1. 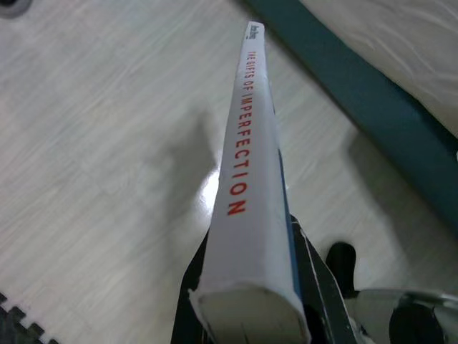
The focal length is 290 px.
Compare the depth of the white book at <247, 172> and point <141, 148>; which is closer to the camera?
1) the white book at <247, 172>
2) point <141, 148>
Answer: 1) the white book at <247, 172>
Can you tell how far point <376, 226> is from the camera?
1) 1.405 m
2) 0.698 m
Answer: 2) 0.698 m
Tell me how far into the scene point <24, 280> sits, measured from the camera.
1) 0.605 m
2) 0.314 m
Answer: 1) 0.605 m
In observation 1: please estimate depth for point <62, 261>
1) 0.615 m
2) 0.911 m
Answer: 1) 0.615 m
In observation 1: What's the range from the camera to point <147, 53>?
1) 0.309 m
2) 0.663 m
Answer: 2) 0.663 m
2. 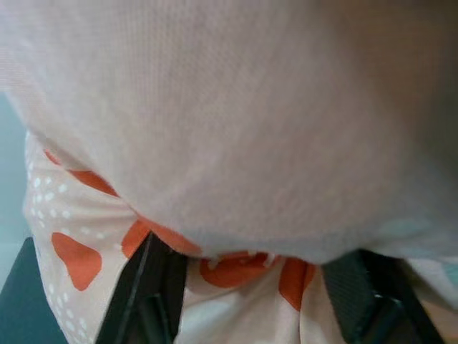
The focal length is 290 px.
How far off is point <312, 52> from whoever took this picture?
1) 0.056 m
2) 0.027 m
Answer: 1) 0.056 m
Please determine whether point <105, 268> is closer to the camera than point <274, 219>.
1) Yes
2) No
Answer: 2) No
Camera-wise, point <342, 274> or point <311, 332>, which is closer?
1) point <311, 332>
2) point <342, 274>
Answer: 2) point <342, 274>
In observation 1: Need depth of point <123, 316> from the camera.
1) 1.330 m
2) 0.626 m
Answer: 2) 0.626 m
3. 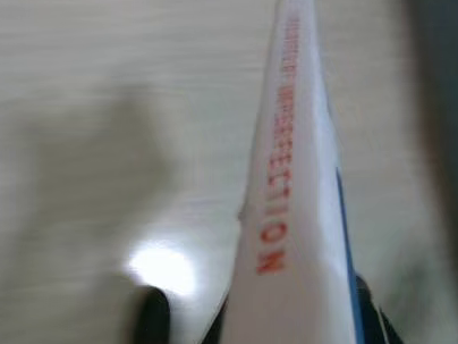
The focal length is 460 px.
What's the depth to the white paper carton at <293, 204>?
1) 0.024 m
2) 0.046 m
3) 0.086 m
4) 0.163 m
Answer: 3) 0.086 m
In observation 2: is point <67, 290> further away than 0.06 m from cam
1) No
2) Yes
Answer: 2) Yes
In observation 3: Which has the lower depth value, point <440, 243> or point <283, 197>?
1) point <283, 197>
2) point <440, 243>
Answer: 1) point <283, 197>
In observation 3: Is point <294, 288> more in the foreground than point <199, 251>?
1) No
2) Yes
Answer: 2) Yes
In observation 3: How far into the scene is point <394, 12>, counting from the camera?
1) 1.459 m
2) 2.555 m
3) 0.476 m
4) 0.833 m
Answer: 4) 0.833 m
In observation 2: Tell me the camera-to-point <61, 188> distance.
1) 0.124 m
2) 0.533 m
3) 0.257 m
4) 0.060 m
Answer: 1) 0.124 m
